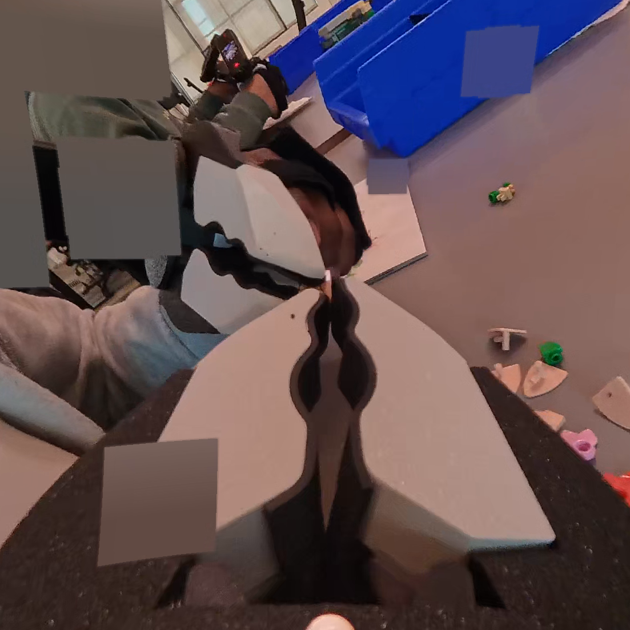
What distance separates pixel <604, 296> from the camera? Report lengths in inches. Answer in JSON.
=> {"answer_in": 8.4}
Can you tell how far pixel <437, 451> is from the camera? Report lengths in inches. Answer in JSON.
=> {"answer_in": 3.0}
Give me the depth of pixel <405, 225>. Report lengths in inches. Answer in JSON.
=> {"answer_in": 14.9}
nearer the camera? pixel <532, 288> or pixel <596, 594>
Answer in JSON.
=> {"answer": "pixel <596, 594>"}
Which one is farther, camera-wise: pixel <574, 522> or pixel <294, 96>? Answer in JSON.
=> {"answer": "pixel <294, 96>"}
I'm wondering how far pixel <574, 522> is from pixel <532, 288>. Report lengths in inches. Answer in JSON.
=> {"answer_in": 8.0}
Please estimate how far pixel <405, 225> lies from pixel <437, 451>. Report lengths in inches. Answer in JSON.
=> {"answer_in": 12.7}
